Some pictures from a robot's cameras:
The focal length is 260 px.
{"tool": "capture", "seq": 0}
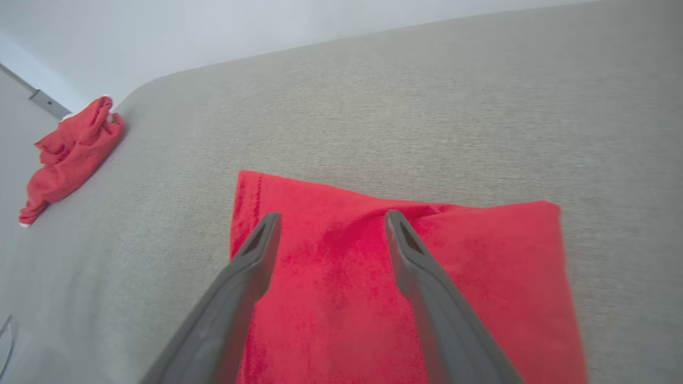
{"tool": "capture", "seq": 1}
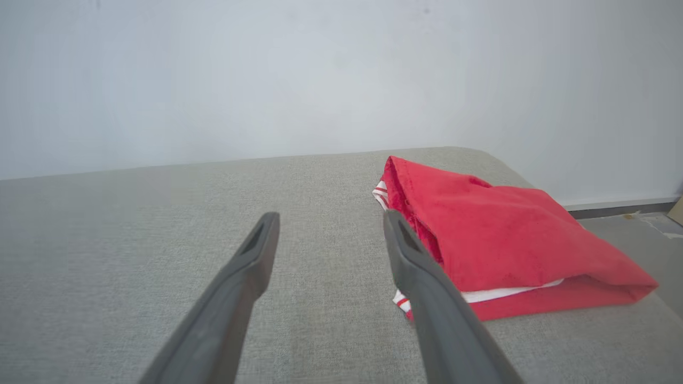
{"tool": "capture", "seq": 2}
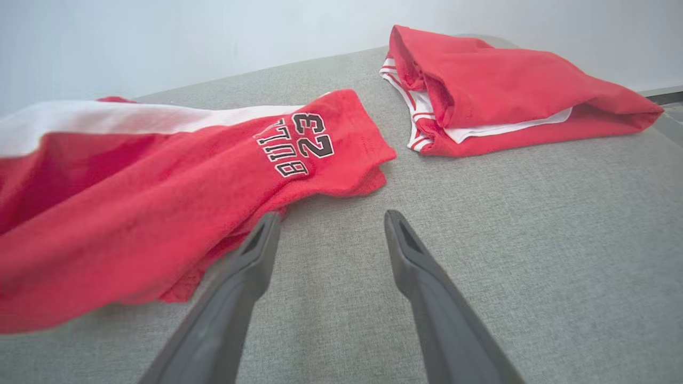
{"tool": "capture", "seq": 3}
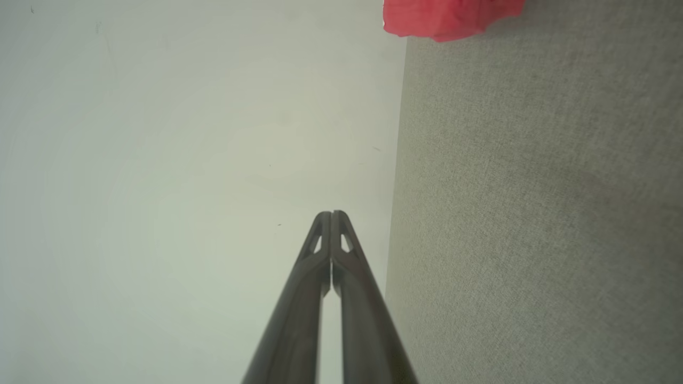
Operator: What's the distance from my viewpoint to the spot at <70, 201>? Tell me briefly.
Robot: The depth is 426mm.
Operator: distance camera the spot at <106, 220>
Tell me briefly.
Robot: The camera is 416mm from the spot at <106, 220>.
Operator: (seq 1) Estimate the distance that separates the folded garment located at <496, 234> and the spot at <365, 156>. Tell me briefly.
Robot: About 254mm, straight-line.
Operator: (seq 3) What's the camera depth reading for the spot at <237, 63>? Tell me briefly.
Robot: Estimated at 367mm.
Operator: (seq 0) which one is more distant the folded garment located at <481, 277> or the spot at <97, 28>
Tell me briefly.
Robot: The spot at <97, 28> is more distant.
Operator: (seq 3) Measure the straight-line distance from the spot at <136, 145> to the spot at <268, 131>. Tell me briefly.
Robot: Best guess: 178mm.
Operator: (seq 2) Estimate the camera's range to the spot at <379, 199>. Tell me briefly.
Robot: About 199mm from the camera.
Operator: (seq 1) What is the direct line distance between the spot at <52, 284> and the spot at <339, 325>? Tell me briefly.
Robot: My estimate is 266mm.
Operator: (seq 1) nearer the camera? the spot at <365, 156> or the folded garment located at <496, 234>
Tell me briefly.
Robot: Pretty sure it's the folded garment located at <496, 234>.
